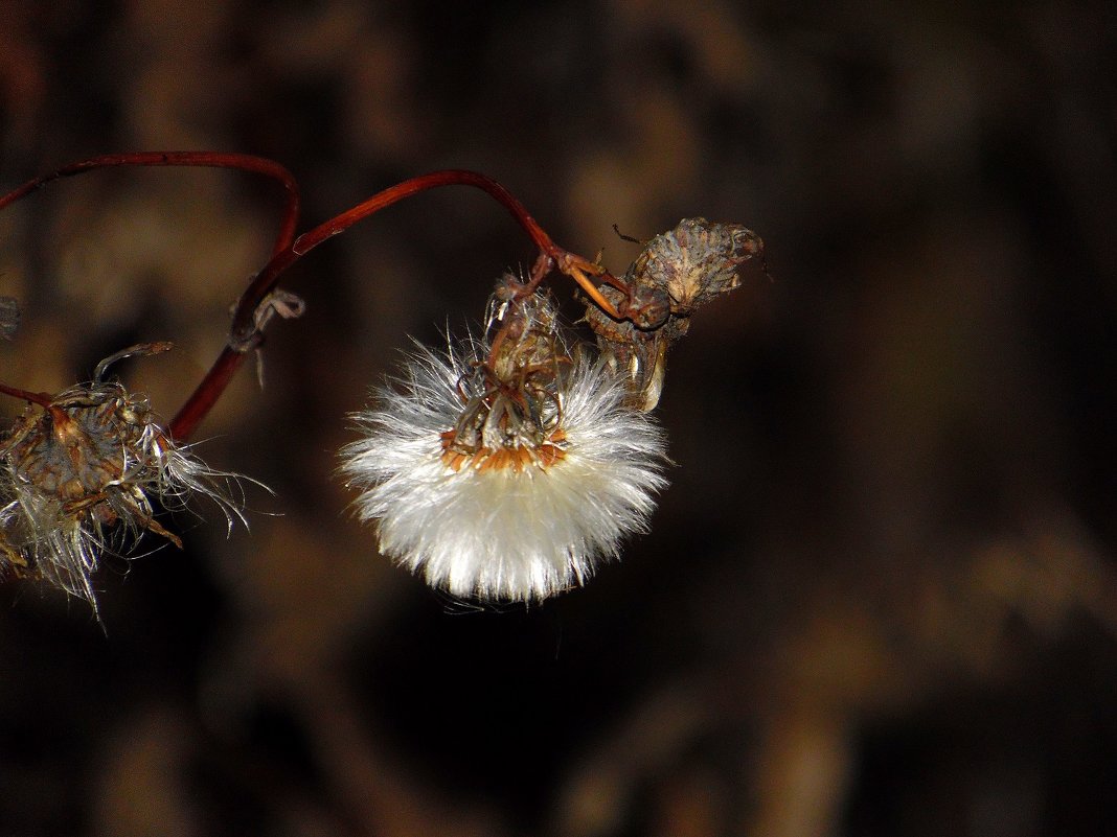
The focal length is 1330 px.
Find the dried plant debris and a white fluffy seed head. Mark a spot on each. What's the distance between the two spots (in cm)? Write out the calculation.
Dried plant debris: at (668, 298), depth ~ 8.9 cm
White fluffy seed head: at (506, 488), depth ~ 8.8 cm
Gap in the image plane ~ 1.7 cm
Depth gap = 8.9 - 8.8 = 0.1 cm
Distance = sqrt(gap in the image plane**2 + depth gap**2) = sqrt(1.7**2 + 0.1**2) = 1.7 cm
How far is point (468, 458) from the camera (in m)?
0.089
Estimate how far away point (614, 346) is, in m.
0.091
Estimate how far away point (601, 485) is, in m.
0.090
